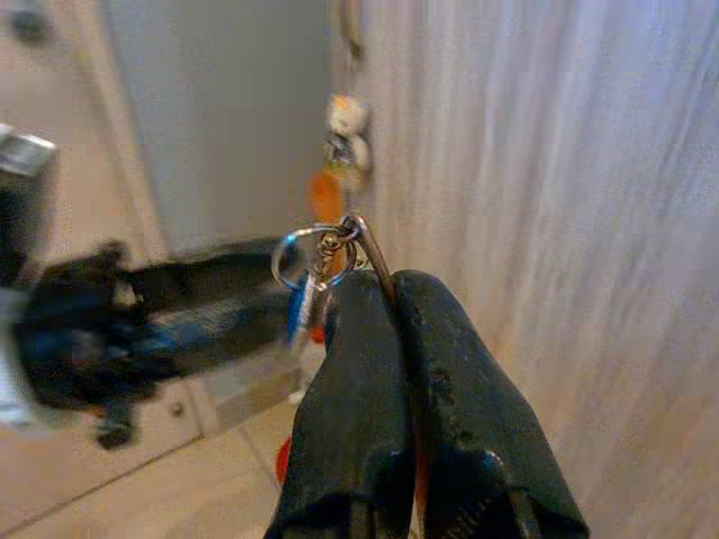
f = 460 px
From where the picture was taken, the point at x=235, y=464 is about 95.6 cm away.
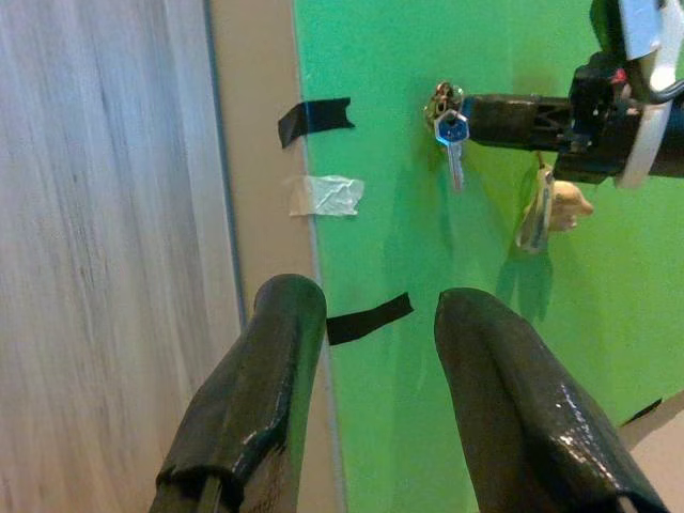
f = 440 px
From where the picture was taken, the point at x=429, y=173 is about 23.4 cm away.
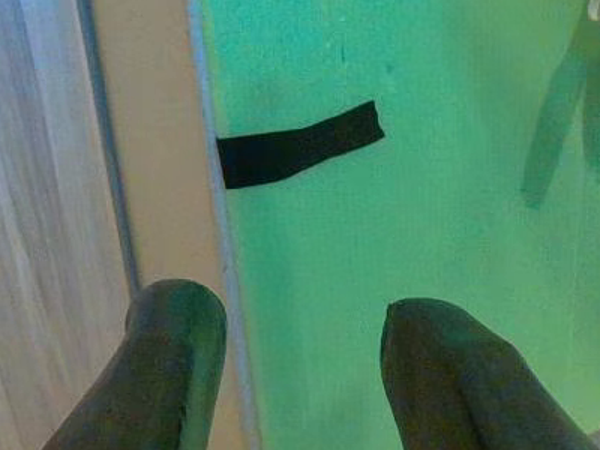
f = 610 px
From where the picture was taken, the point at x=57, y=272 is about 31.4 cm away.
